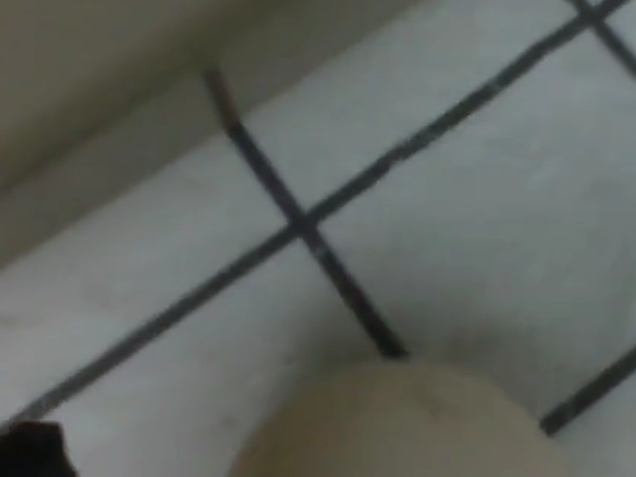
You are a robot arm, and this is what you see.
Query: How much distance separates the camera from the surface at (371, 223)? Report lengths in millimeters.
Result: 172
Query: How far off is the surface at (227, 226) from whoever took this picture? Report lengths in millimeters.
Result: 173
Query: Depth to the surface at (123, 198), please. Report lengths in millimeters.
Result: 176
